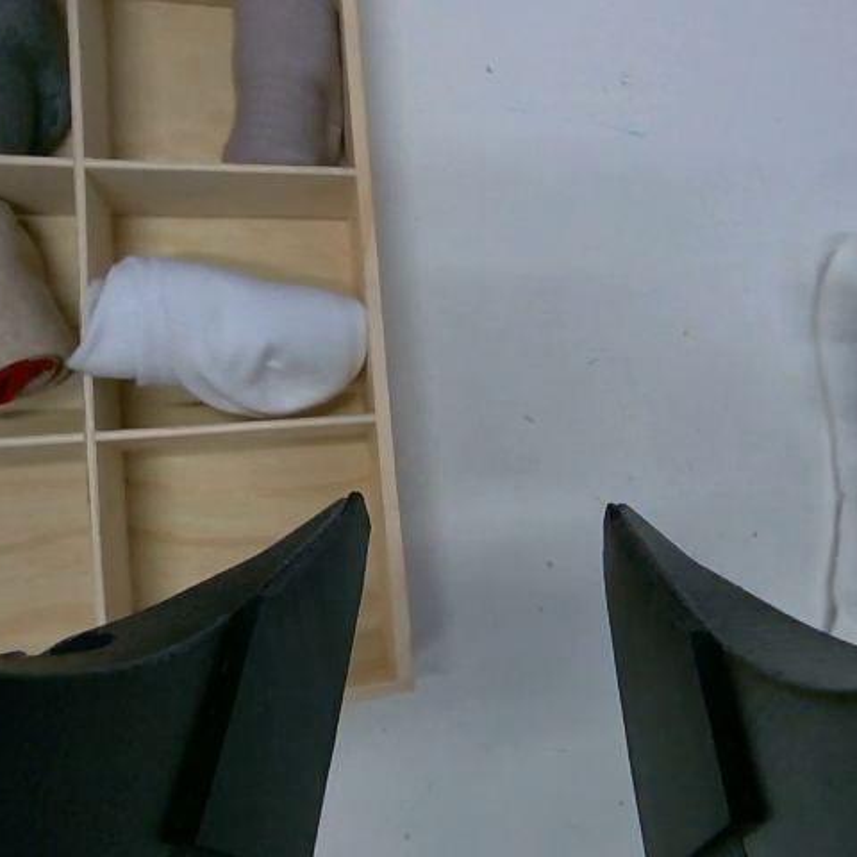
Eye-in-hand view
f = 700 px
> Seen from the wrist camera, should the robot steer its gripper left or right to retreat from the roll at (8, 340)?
Right.
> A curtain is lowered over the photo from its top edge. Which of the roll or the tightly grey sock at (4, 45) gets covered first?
The tightly grey sock.
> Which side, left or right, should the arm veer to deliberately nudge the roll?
Left.
